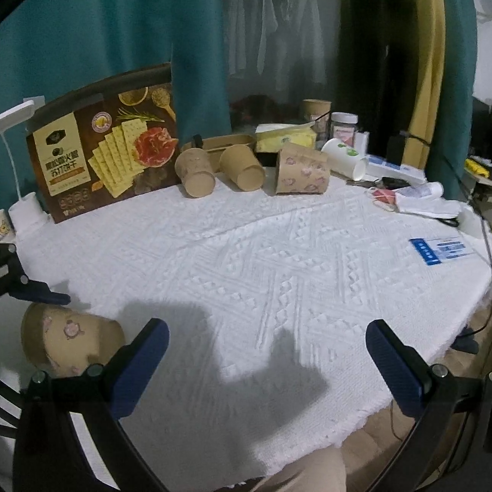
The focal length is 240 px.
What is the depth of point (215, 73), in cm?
39.6
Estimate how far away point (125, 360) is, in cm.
7.0
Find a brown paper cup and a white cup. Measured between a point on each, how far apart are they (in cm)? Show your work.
Brown paper cup: at (240, 164), depth ≈ 38.0 cm
White cup: at (346, 160), depth ≈ 40.4 cm
Difference across the image ≈ 19.8 cm
Depth difference = 40.4 - 38.0 = 2.4 cm
Distance = sqrt(difference across the image^2 + depth difference^2) = sqrt(19.8^2 + 2.4^2) = 19.9 cm
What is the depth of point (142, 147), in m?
0.37
